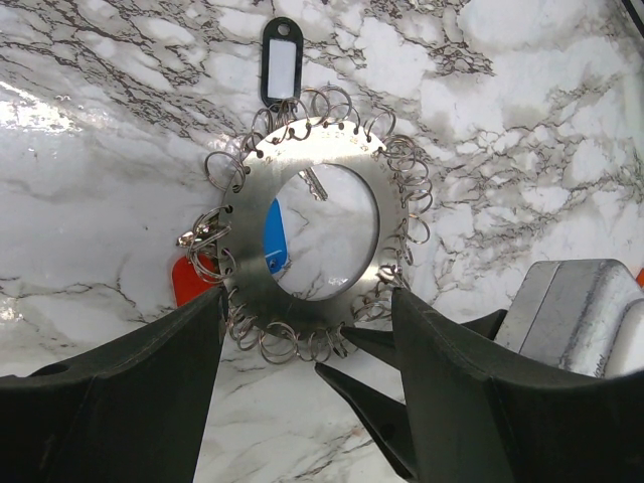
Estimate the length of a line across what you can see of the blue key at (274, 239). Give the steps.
Physical span ≈ 4.1 cm
Endpoints: (270, 204), (278, 272)
Span in the image = √((278 - 270)² + (272 - 204)²) = 68 px
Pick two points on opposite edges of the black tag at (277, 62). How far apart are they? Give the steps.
Physical span ≈ 2.2 cm
Endpoints: (260, 62), (300, 63)
Span in the image = √((300 - 260)² + (63 - 62)²) = 40 px
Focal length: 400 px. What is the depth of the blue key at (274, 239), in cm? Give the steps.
Distance = focal length · physical span / span in the image = 400 · 4.1 / 68 = 24.1 cm
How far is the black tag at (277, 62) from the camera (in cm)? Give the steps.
Distance = focal length · physical span / span in the image = 400 · 2.2 / 40 = 22.0 cm
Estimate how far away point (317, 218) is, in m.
0.25
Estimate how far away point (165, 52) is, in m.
0.19
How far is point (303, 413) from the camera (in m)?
0.27
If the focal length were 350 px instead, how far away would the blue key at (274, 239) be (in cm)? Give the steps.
Distance = focal length · physical span / span in the image = 350 · 4.1 / 68 = 21.1 cm
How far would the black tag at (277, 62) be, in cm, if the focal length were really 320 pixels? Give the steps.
Distance = focal length · physical span / span in the image = 320 · 2.2 / 40 = 17.6 cm
